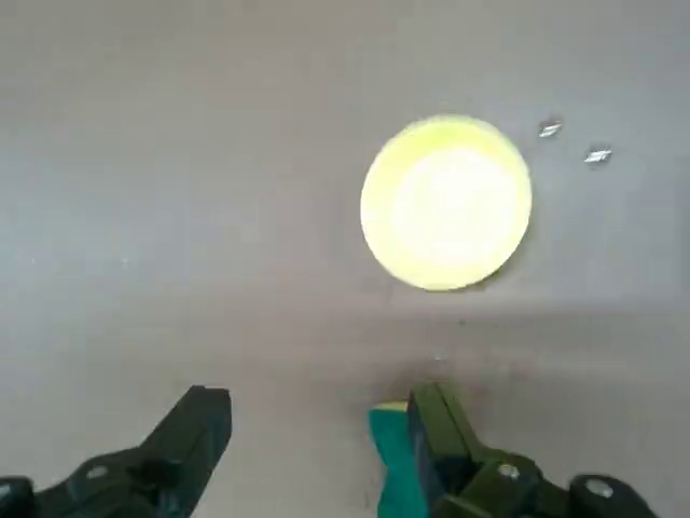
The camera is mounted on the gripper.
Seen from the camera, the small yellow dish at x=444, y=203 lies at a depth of 0.332 meters.
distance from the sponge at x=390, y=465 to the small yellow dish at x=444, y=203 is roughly 0.213 meters
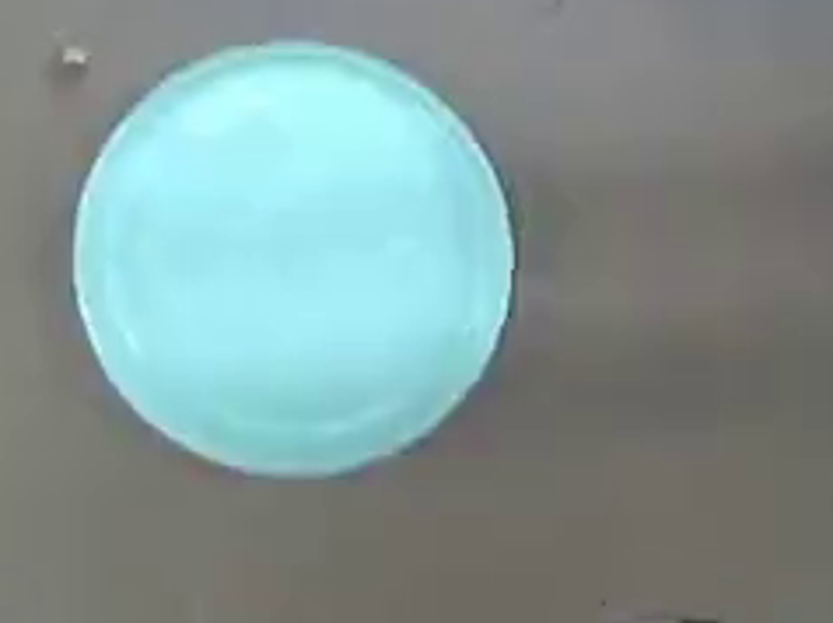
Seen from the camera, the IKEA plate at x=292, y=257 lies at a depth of 0.586 meters.
